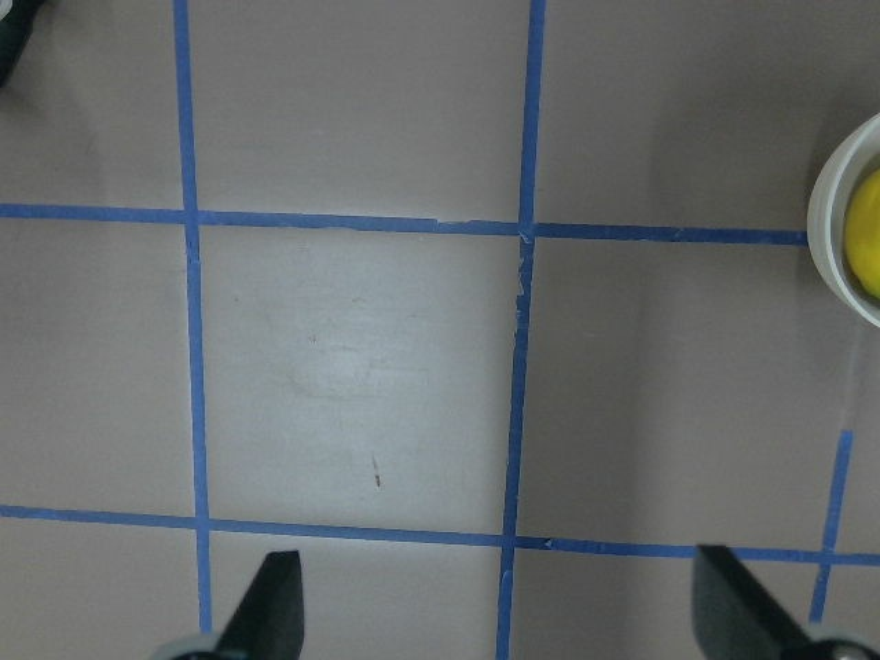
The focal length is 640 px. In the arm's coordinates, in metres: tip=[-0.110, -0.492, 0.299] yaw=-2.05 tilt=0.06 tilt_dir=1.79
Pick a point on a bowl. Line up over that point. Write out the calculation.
Bowl: pixel (854, 158)
Where the gripper would land: (482, 347)
Offset right in the image ≈ 0.234 m
Offset up in the image ≈ 0.123 m
Image right, in the arm's axes = (cos(yaw), sin(yaw)) = (cos(-2.05), sin(-2.05)) = (-0.461, -0.887)
Image up, in the arm's axes = (-sin(yaw), cos(yaw)) = (0.887, -0.461)
Move = offset right × image right + offset up × image up = 0.234 × (-0.461, -0.887) + 0.123 × (0.887, -0.461) = (0.001, -0.264) m
Target = tip + move = (-0.110, -0.492) + (0.001, -0.264) = (-0.109, -0.756) m
Distance to move = √(0.001² + (-0.264)²) = 0.264 m
Lined up to begin with (within 0.02 m)? 0.264 ≥ 0.02, so no
